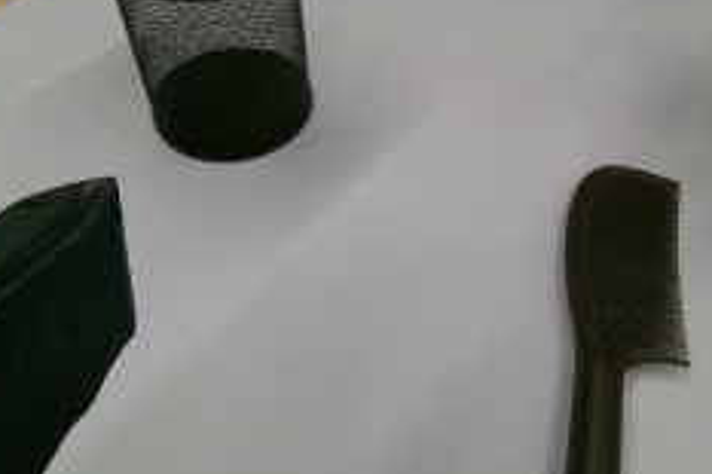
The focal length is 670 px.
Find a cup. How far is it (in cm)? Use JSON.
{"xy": [206, 19], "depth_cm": 26.3}
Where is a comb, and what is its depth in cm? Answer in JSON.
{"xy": [624, 295], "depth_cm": 28.1}
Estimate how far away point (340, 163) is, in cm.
33.0
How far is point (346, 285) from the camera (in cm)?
28.6
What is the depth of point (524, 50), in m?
0.393
